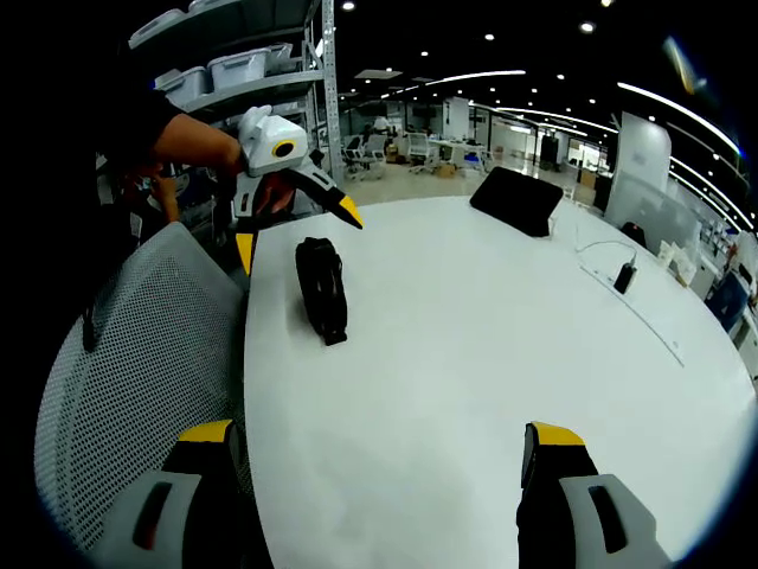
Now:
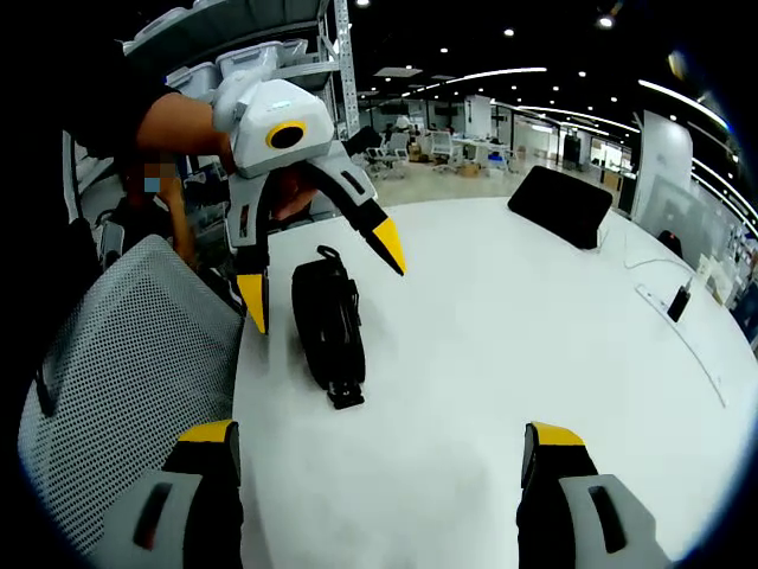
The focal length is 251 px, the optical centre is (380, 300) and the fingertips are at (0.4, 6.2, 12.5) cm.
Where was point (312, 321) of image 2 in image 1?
[310, 275]
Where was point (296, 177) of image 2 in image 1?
[280, 180]
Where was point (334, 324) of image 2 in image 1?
[327, 278]
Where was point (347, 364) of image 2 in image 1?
[336, 309]
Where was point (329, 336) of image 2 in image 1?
[324, 286]
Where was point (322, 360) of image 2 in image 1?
[317, 307]
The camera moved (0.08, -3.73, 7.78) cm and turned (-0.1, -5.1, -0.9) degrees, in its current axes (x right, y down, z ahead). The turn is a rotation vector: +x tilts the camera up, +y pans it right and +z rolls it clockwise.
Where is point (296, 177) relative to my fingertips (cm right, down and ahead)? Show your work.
Same point in image 1: (280, 180)
Lens distortion: too large to triangulate
Depth ~ 18.8 cm
Right of the camera ~ -7.2 cm
Down from the camera ~ -10.6 cm
Offset = (right, down, depth) - fingertips = (-7.2, -10.6, 18.8) - (0.4, 6.2, 12.5) = (-7.6, -16.8, 6.3) cm
Between the fingers? no
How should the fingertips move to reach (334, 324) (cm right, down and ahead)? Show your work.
Same point in image 1: (327, 278)
Lens distortion: small
Corrected for the turn = (327, 278) rotated by (0.1, 5.1, 0.9) degrees = (350, 277)
Parallax in y = 277 - 324 = -47 px
Pixels from centre = 277 - 300 = -23 px
Depth = (focal length * move down - pixels from centre * move ahead) / parallax = (251 * (-3.73) - (-23) * 7.78) / (-47) = (-936.23 - (-178.94)) / (-47) = -757.29 / (-47) = 16.1 cm
Right of the camera = (x - centre x) * depth / focal length = (334 - 380) * 16.1 / 251 = -3.0 cm
Down from the camera = (y - centre y) * depth / focal length = (324 - 300) * 16.1 / 251 = 1.5 cm
Offset = (right, down, depth) - fingertips = (-3.0, 1.5, 16.1) - (0.4, 6.2, 12.5) = (-3.4, -4.7, 3.6) cm
Between the fingers? no
